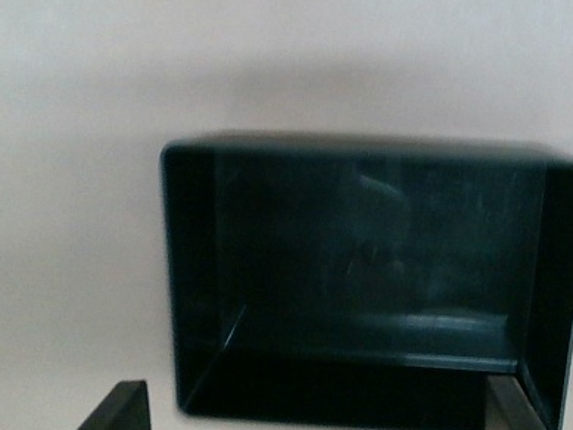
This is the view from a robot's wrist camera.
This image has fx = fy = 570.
the spot at pixel (561, 252) or the spot at pixel (130, 114) farther away	the spot at pixel (130, 114)
more distant: the spot at pixel (296, 56) or the spot at pixel (28, 335)	the spot at pixel (28, 335)
camera-to-spot at pixel (450, 277) distance	53 cm
est. distance the spot at pixel (450, 277) to the spot at pixel (231, 267)	21 cm
viewer distance to the spot at pixel (146, 127)	55 cm
